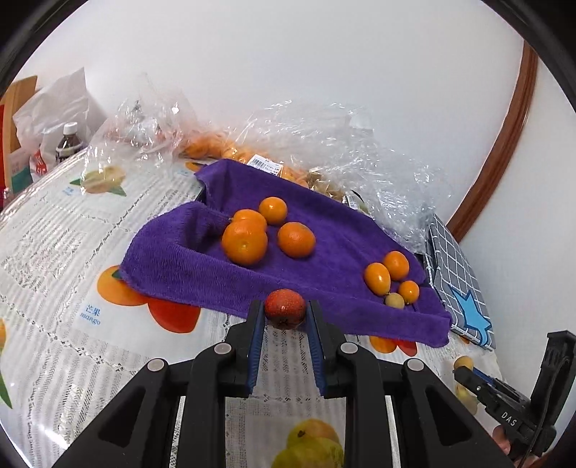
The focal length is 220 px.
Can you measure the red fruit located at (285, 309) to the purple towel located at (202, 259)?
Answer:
~2.6 inches
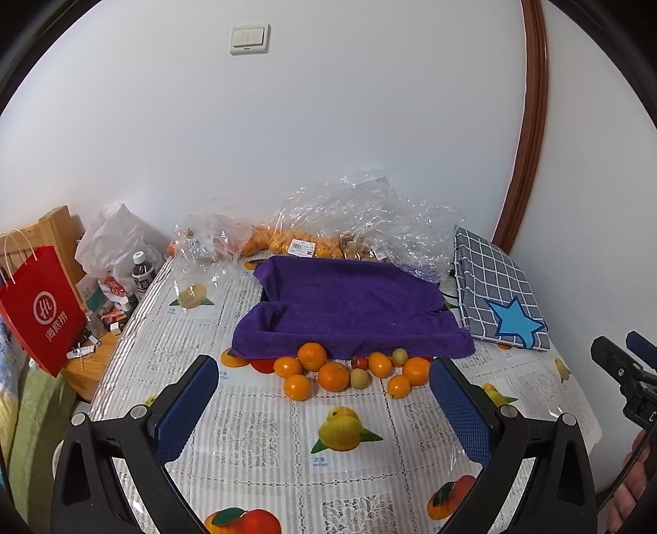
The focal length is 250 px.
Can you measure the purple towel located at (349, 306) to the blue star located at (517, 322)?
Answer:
~14.7 inches
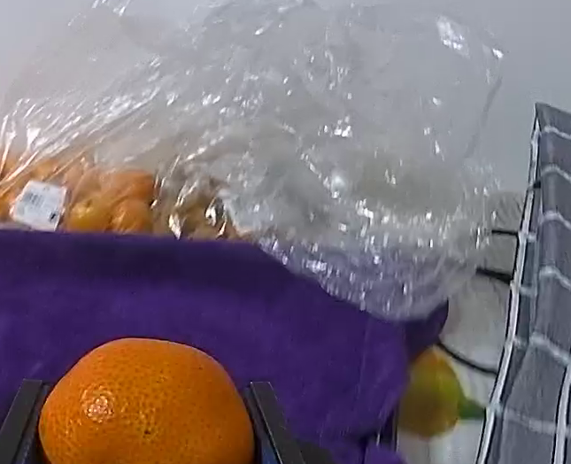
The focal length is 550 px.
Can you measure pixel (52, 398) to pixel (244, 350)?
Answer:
~8.5 inches
